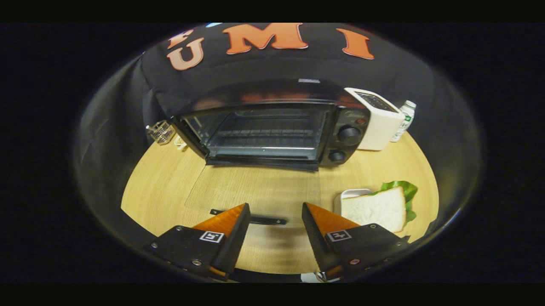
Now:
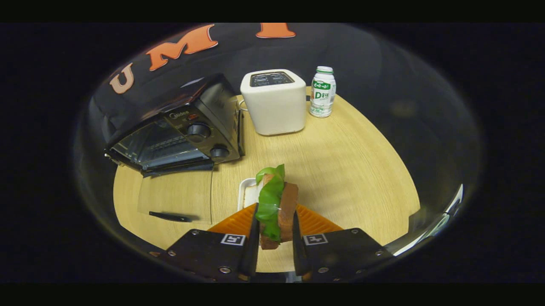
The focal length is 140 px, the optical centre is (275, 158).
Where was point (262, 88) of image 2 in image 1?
[381, 111]
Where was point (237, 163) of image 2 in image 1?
[333, 169]
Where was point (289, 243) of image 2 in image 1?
hidden
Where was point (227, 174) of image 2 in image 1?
[324, 178]
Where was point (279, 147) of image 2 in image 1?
[368, 161]
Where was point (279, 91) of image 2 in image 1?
[390, 117]
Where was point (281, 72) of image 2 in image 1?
[375, 96]
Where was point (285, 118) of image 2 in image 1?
[379, 138]
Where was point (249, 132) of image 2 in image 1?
hidden
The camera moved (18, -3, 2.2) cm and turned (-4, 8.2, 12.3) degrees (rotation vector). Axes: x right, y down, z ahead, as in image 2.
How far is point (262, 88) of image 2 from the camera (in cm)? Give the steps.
Same point in image 1: (381, 111)
Lens distortion: too large to triangulate
Depth ≈ 21.5 cm
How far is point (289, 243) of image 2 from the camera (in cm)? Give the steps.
Same point in image 1: hidden, so can't triangulate
Depth ≈ 20.0 cm
